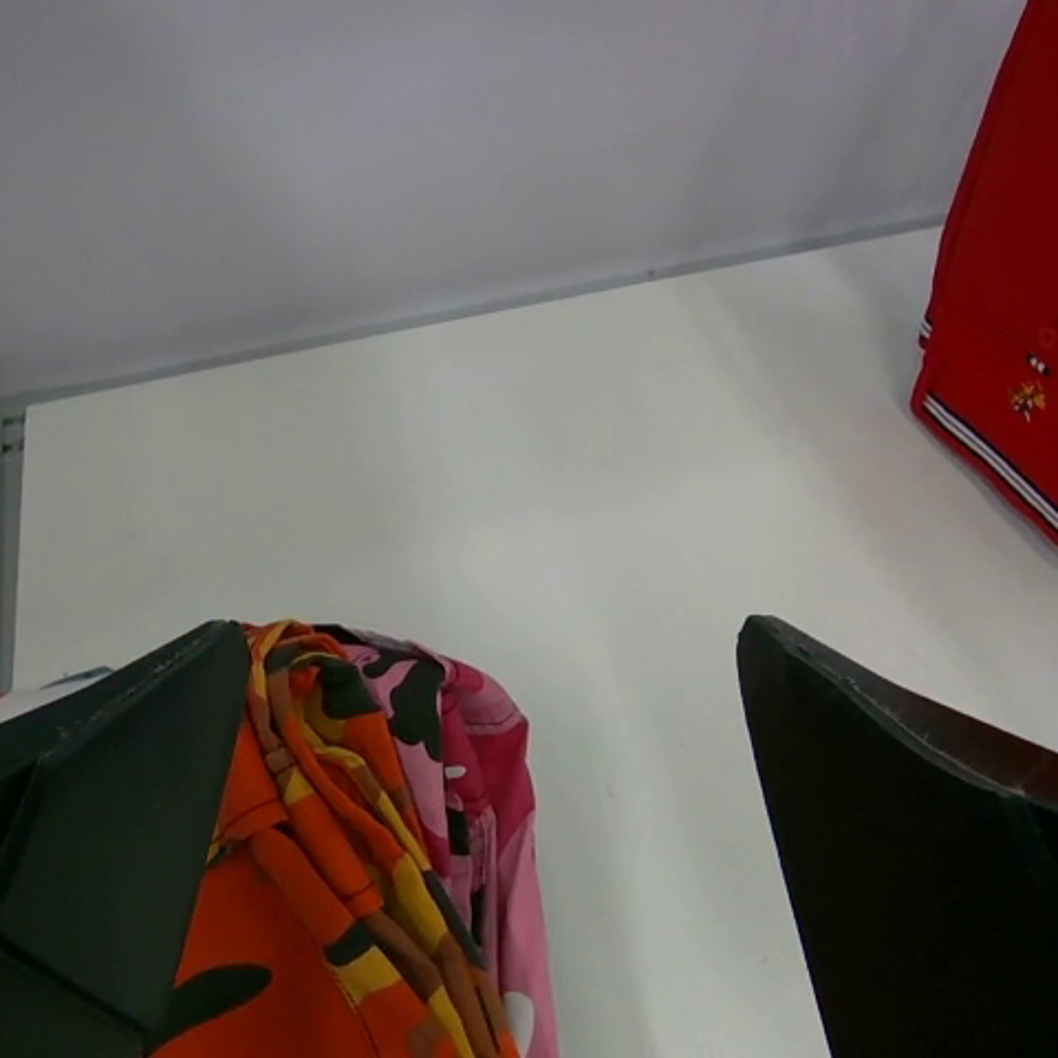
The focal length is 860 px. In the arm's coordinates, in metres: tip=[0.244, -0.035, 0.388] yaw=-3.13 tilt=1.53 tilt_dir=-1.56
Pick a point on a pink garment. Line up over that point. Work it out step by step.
Pink garment: at (459, 728)
Spot straight below the gripper: (509, 935)
Gap right in the image ≈ -0.018 m
Gap up in the image ≈ 0.068 m
Image right, in the arm's axes = (cos(yaw), sin(yaw)) = (cos(-3.13), sin(-3.13)) = (-1.000, -0.012)
Image up, in the arm's axes = (-sin(yaw), cos(yaw)) = (0.012, -1.000)
Move = gap right * image right + gap up * image up = -0.018 * (-1.000, -0.012) + 0.068 * (0.012, -1.000) = (0.019, -0.068) m
Target = tip + move = (0.244, -0.035) + (0.019, -0.068) = (0.263, -0.103) m
Distance to move = sqrt(0.019^2 + (-0.068)^2) = 0.071 m
Already lined up (within 0.02 m)? 0.071 >= 0.02, so no
